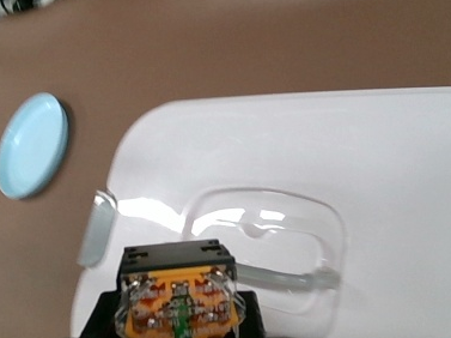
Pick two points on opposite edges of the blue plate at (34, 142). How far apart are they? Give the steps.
Actual span ~ 18.0 cm
Edge pixels: (8, 195), (56, 100)
Span in the image = sqrt((56 - 8)**2 + (195 - 100)**2) = 106 px
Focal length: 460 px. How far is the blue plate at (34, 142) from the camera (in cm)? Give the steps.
Distance from the camera = focal length * actual span / span in the image = 460 * 18.0 / 106 = 78.1 cm
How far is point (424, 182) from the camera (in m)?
0.251
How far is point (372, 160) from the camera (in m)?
0.272
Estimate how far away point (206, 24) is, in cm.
63.5
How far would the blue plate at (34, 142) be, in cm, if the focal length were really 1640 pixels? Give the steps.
Distance from the camera = focal length * actual span / span in the image = 1640 * 18.0 / 106 = 278.5 cm
